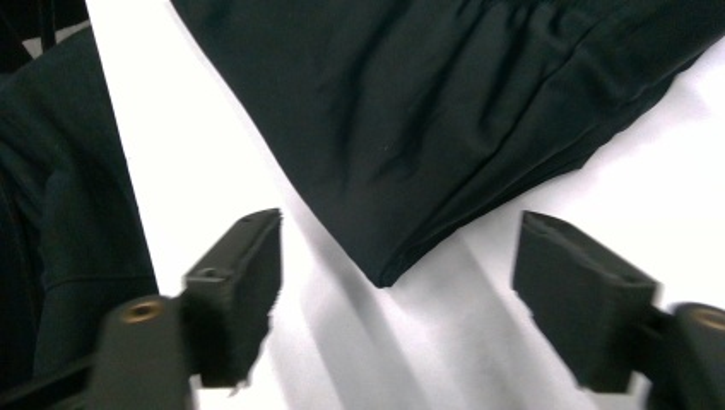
Given the point at (50,207) and the point at (252,246), return the one farther from the camera.
The point at (50,207)
Depth of the point at (310,205) from the viewer in cm?
Approximately 11.7cm
How far back from the lens is the point at (495,250) in cm?
Approximately 12.1cm
From the camera, how far is the point at (532,236) in cm?
Approximately 8.4cm
Tell me the distance from the viewpoint to the point at (609,151). [cm]
Approximately 13.3cm
Find the distance between the point at (373,347) and the camera. [cm]
Approximately 11.1cm
